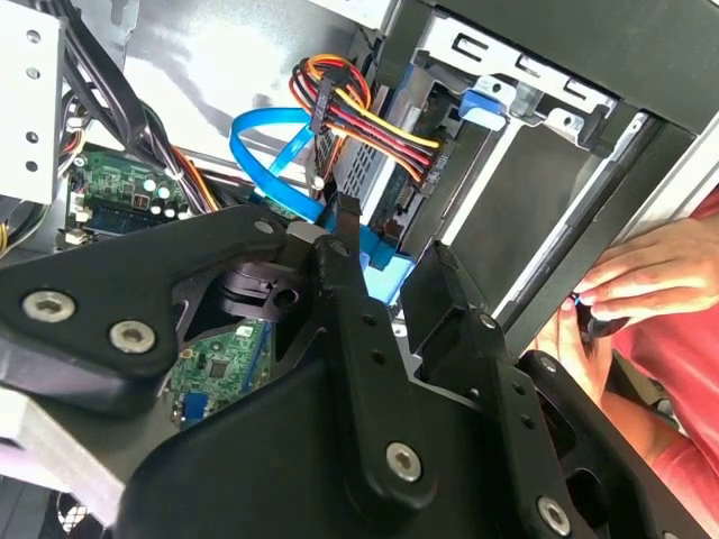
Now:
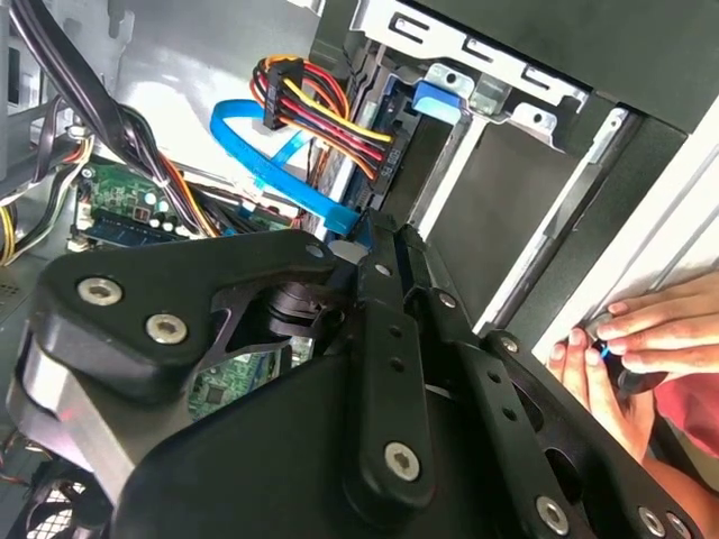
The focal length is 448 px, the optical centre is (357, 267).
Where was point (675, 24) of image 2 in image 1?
[699, 41]
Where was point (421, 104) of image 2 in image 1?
[470, 114]
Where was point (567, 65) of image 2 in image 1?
[606, 80]
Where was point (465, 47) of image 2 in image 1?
[518, 64]
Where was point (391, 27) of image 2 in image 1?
[454, 47]
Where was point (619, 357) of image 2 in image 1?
[589, 307]
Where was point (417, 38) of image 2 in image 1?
[476, 57]
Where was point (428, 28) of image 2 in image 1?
[487, 47]
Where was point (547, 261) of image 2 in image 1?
[568, 247]
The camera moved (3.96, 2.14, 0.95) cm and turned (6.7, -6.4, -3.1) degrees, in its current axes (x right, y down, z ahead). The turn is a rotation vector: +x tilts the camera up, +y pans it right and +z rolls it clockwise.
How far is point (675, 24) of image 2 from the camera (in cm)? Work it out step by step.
Match in image 1: (699, 41)
Lens distortion: small
Corrected for the turn = (699, 41) rotated by (-6.7, 6.4, 3.1) degrees = (776, 106)
Shift in x = 776 − 675 = 101 px
Pixels from centre = 776 − 357 = 419 px
Depth = (focal length × move right − pixels from centre × move ahead) ÷ shift = (448 × 3.96 − 419 × 0.95) ÷ 101 = (1774.08 − 398.05) ÷ 101 = 1376.03 ÷ 101 = 13.6 cm
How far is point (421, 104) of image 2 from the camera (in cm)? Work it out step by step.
Match in image 1: (470, 114)
Lens distortion: small
Corrected for the turn = (470, 114) rotated by (-6.7, 6.4, 3.1) degrees = (527, 174)
Shift in x = 527 − 421 = 106 px
Pixels from centre = 527 − 357 = 170 px
Depth = (focal length × move right − pixels from centre × move ahead) ÷ shift = (448 × 3.96 − 170 × 0.95) ÷ 106 = (1774.08 − 161.5) ÷ 106 = 1612.58 ÷ 106 = 15.2 cm
